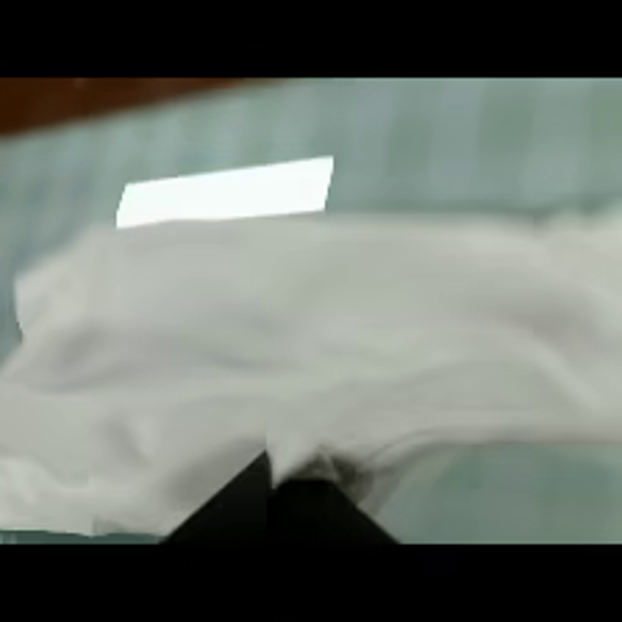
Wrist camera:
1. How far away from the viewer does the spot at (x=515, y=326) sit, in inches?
17.5 in
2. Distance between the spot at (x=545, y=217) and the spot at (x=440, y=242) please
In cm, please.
7.6 cm
